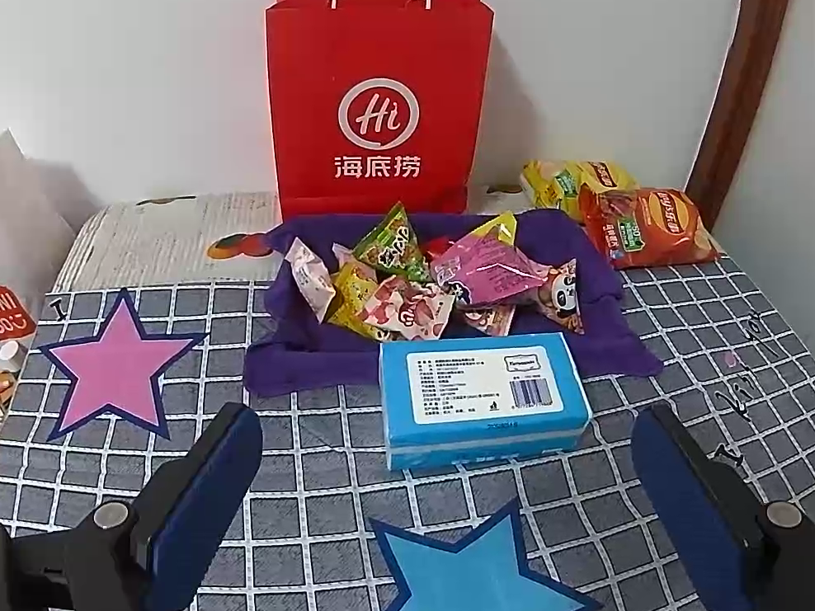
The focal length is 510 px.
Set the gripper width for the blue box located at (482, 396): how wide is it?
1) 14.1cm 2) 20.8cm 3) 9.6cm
3) 9.6cm
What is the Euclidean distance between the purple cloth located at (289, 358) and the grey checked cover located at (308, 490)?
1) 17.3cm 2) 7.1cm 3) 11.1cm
3) 11.1cm
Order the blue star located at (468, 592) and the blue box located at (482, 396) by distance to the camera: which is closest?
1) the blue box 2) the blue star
2) the blue star
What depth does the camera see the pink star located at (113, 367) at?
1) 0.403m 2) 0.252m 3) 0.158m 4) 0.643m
1) 0.403m
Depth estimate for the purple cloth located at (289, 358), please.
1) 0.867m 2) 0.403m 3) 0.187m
2) 0.403m
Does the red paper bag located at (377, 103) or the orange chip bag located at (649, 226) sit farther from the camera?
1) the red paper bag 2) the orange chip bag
2) the orange chip bag
